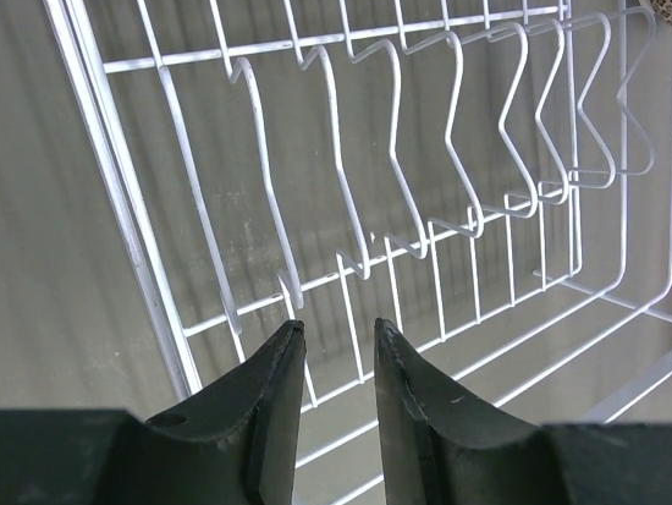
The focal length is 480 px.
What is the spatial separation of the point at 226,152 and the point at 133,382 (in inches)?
4.52

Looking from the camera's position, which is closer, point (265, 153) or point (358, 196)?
point (265, 153)

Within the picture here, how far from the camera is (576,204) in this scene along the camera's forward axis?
14.00 inches

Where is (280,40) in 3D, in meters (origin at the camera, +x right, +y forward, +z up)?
(-0.026, 0.229, 0.100)

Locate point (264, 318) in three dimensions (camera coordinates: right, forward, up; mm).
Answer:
(-37, 245, -34)

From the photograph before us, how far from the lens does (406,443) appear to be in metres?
0.066

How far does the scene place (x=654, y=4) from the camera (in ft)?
1.186

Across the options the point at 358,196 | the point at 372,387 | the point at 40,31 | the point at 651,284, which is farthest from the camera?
the point at 651,284

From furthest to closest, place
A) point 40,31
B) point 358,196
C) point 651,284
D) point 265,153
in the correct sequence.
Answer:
point 651,284
point 358,196
point 265,153
point 40,31

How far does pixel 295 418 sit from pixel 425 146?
0.672 ft

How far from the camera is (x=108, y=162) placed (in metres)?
0.195

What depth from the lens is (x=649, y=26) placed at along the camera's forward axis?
0.365 metres

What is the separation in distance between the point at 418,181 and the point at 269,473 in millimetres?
227

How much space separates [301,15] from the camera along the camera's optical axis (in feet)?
0.761

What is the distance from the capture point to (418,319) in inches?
11.81

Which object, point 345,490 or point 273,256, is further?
point 345,490

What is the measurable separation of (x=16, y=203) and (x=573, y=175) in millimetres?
346

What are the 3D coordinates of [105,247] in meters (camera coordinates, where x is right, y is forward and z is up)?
(-0.099, 0.204, 0.002)

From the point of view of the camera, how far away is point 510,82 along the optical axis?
0.310 m

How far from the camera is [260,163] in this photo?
0.231 meters

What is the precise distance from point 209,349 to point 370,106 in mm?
152

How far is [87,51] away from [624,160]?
1.247 feet

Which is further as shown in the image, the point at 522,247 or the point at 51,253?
the point at 522,247
